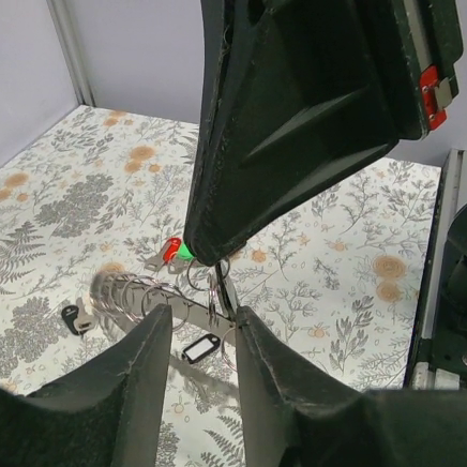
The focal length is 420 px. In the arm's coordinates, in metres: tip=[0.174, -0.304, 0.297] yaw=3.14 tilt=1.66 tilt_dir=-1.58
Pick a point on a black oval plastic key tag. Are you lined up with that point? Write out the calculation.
Black oval plastic key tag: at (204, 345)
Where the gripper would land, going straight down: below the image
Offset right in the image ≈ -0.018 m
Offset up in the image ≈ 0.170 m
Image right, in the arm's axes = (cos(yaw), sin(yaw)) = (cos(3.14), sin(3.14)) = (-1.000, 0.002)
Image up, in the arm's axes = (-sin(yaw), cos(yaw)) = (-0.002, -1.000)
Move = offset right · image right + offset up · image up = -0.018 · (-1.000, 0.002) + 0.170 · (-0.002, -1.000) = (0.018, -0.170) m
Target = tip + move = (0.174, -0.304) + (0.018, -0.170) = (0.192, -0.474) m
Length of the move = √(0.018² + (-0.170)²) = 0.171 m
Lined up (within 0.02 m)? 0.171 ≥ 0.02, so no
